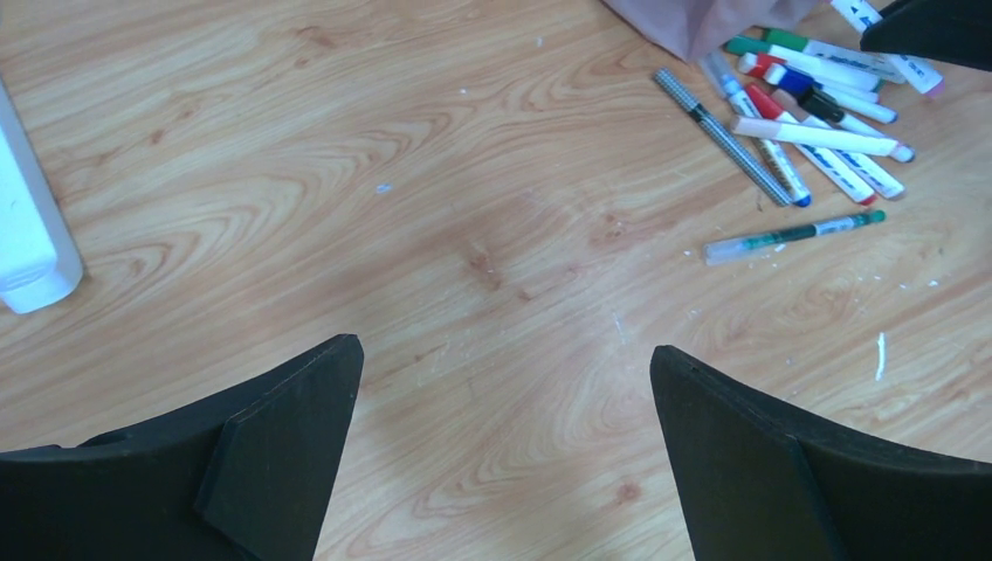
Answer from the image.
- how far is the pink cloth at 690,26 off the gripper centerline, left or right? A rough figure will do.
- 0.12 m right
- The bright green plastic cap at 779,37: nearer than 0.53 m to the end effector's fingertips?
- Yes
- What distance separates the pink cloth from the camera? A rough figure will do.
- ~0.34 m
